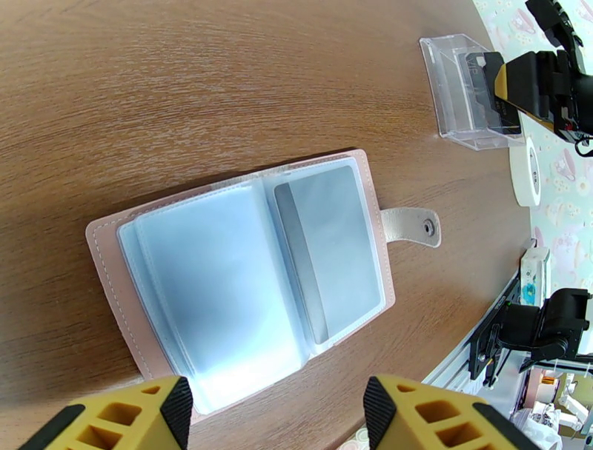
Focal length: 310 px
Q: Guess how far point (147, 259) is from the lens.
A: 112 millimeters
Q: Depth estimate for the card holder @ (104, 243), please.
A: 108 millimeters
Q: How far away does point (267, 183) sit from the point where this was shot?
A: 141 millimeters
